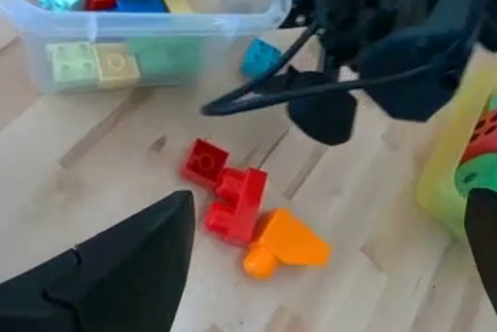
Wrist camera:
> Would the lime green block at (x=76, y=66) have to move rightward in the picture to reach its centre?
Yes
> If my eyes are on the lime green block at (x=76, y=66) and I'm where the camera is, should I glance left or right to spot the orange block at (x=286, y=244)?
Right
